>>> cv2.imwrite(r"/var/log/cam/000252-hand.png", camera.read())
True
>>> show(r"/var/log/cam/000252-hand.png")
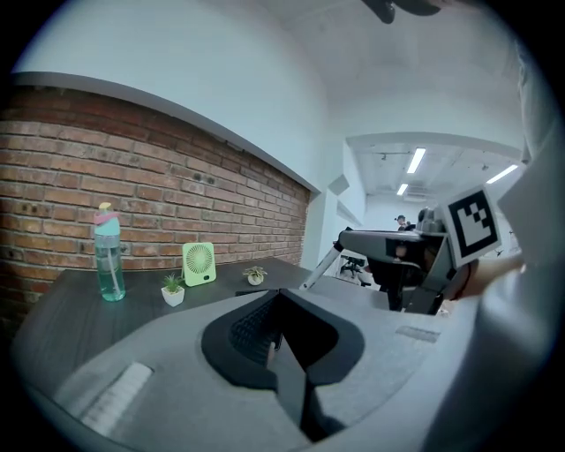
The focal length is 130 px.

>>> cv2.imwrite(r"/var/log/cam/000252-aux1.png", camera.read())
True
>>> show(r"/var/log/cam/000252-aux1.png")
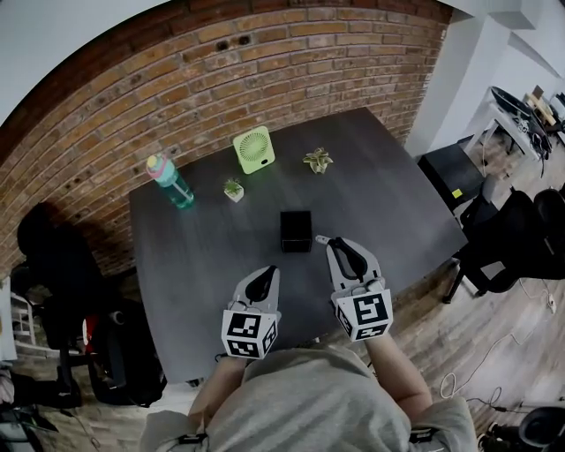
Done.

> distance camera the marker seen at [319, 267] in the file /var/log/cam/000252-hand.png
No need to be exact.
about 20 cm
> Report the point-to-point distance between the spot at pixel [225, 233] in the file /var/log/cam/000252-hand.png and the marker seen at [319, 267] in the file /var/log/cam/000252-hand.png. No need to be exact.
about 64 cm
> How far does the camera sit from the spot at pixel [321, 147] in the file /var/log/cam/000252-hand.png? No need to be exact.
about 128 cm
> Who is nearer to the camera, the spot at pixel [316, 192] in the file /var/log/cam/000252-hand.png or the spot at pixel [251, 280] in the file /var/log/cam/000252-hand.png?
the spot at pixel [251, 280] in the file /var/log/cam/000252-hand.png
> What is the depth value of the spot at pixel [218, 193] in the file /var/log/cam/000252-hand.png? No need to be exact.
about 66 cm
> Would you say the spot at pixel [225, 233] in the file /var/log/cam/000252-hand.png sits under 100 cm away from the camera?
yes
